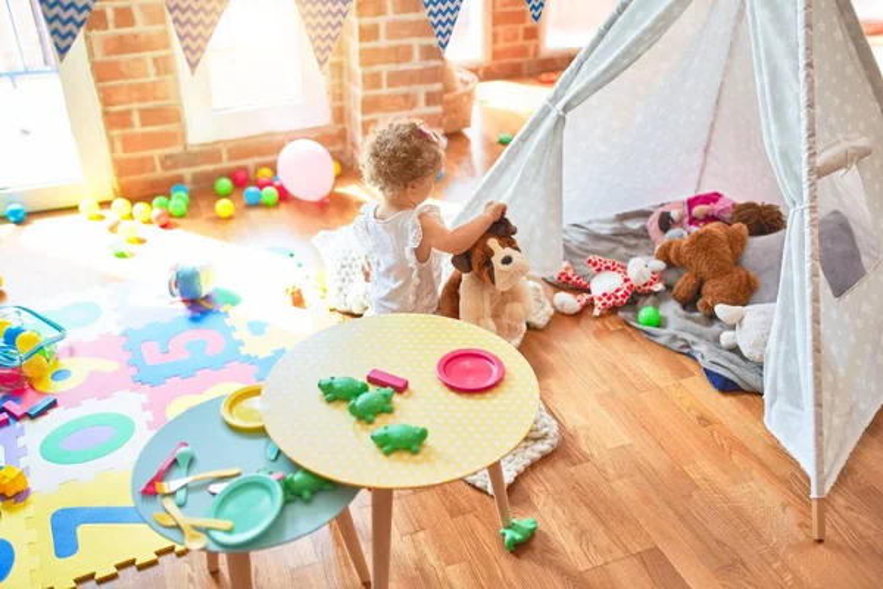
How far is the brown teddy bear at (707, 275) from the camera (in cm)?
248.2
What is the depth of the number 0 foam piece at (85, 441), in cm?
205.9
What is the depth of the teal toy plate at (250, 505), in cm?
133.5
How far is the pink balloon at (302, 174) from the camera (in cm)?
319.9
